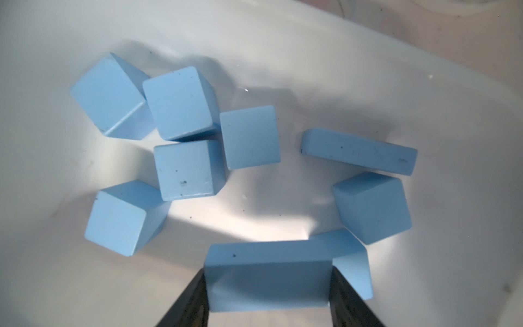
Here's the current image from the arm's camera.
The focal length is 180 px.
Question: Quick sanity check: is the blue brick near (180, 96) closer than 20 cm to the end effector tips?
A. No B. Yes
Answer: B.

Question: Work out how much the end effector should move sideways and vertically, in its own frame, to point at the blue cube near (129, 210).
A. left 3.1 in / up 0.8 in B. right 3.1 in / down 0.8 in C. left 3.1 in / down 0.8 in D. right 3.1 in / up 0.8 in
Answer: A.

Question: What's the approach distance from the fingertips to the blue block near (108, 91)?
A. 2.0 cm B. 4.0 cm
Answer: B.

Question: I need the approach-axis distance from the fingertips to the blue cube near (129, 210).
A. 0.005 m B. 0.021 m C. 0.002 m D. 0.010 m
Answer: B.

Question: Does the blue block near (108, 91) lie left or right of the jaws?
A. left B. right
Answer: A.

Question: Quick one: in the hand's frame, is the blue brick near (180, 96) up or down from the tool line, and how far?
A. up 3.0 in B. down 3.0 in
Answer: A.

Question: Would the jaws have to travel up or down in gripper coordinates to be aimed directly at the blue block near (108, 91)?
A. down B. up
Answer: B.

